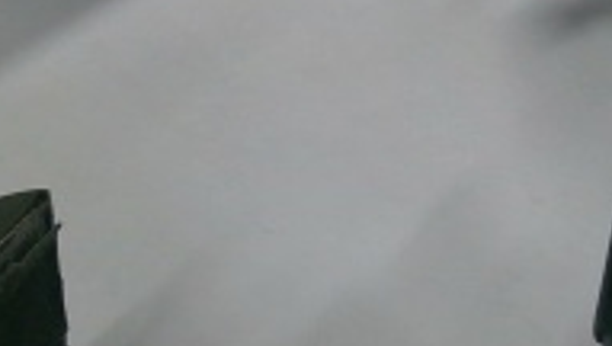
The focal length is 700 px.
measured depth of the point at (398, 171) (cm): 14
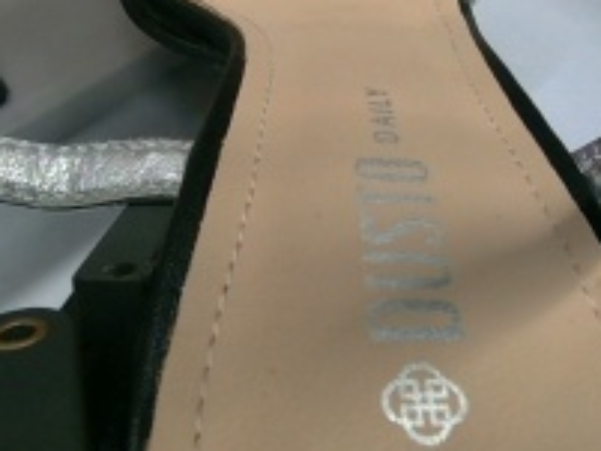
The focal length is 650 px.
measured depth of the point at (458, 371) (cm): 7
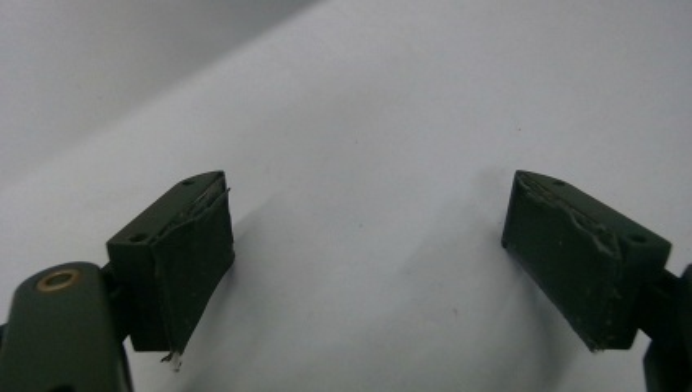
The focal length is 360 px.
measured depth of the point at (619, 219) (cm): 7
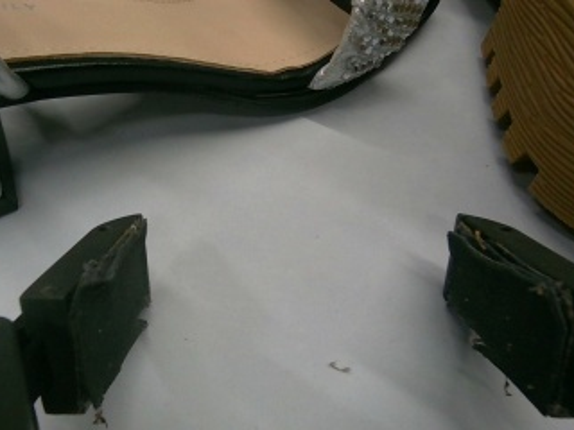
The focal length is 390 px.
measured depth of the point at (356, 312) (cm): 10
